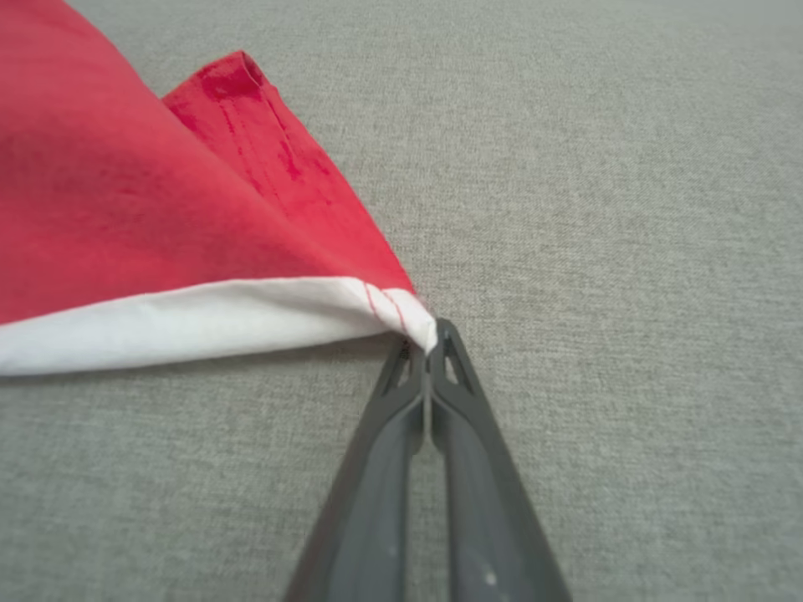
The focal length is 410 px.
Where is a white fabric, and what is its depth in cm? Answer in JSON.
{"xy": [235, 316], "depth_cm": 10.8}
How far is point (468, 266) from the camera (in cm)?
13.1
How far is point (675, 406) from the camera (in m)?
0.110
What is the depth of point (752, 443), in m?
0.106
